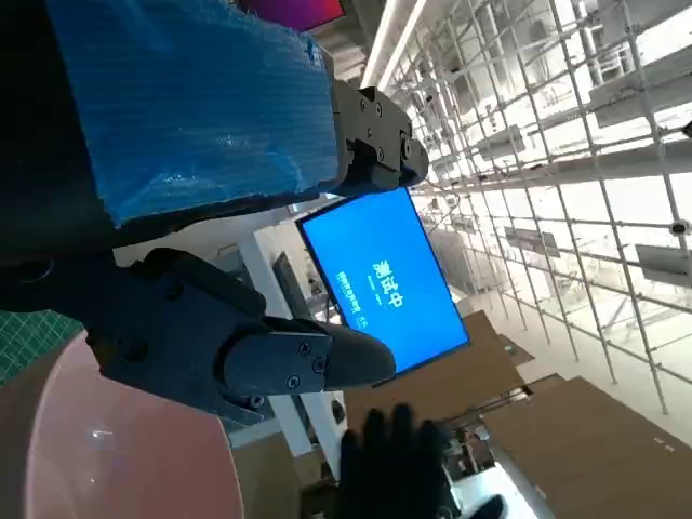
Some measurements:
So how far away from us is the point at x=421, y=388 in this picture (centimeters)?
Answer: 360.7cm
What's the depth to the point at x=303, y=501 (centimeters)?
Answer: 299.0cm
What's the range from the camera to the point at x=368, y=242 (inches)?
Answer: 50.3in
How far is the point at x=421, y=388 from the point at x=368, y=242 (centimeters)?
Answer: 265.6cm
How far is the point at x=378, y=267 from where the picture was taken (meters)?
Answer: 1.291m
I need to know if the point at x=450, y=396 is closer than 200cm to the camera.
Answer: no
